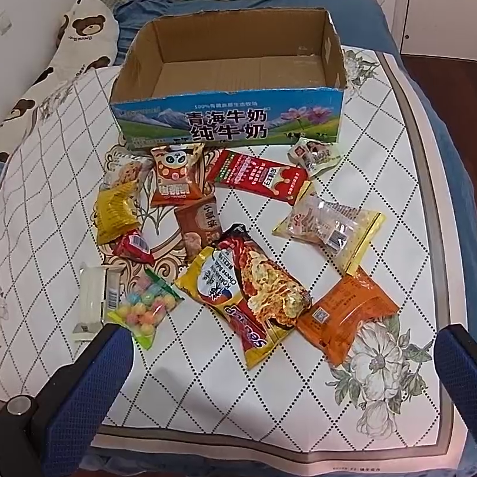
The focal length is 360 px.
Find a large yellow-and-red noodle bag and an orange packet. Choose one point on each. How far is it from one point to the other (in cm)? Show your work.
Large yellow-and-red noodle bag: at (245, 294), depth ≈ 43.5 cm
Orange packet: at (345, 314), depth ≈ 41.8 cm
Gap across the image ≈ 12.2 cm
Depth gap = 43.5 − 41.8 = 1.7 cm
Straight-line distance = √(gap across the image² + depth gap²) = √(12.2² + 1.7²) = 12.3 cm
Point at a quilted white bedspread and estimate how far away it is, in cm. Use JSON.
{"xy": [380, 235], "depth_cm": 49.3}
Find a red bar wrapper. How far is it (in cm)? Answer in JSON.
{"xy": [260, 176], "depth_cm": 52.1}
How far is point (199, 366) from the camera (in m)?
0.432
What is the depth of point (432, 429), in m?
0.388
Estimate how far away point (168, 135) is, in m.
0.499
